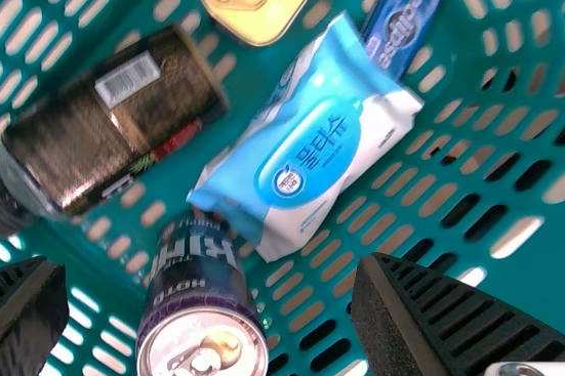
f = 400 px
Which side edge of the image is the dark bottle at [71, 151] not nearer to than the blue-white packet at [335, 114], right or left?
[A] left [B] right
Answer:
[B]
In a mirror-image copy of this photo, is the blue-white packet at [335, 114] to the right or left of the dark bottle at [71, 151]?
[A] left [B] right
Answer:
[A]
